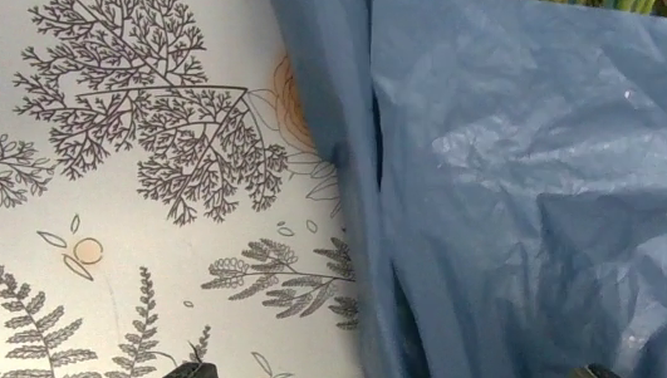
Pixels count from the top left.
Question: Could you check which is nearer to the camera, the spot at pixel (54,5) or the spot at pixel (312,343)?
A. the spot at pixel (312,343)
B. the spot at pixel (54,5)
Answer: B.

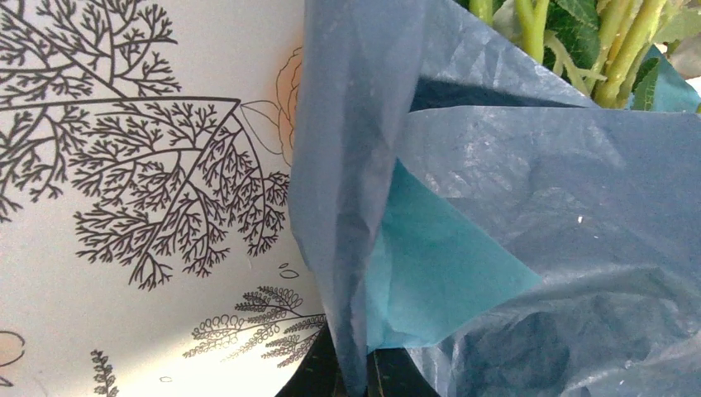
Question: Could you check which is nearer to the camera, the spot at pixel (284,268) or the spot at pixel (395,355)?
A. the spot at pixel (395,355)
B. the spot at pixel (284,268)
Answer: A.

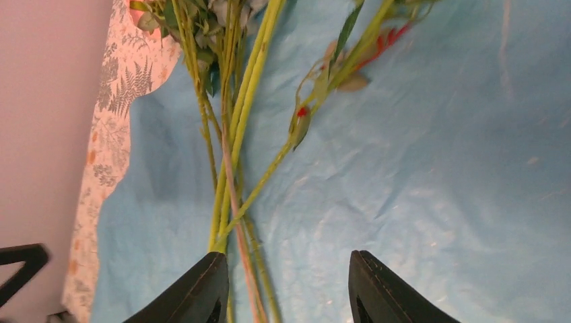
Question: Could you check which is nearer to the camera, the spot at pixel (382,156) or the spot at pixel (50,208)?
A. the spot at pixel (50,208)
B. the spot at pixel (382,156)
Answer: B.

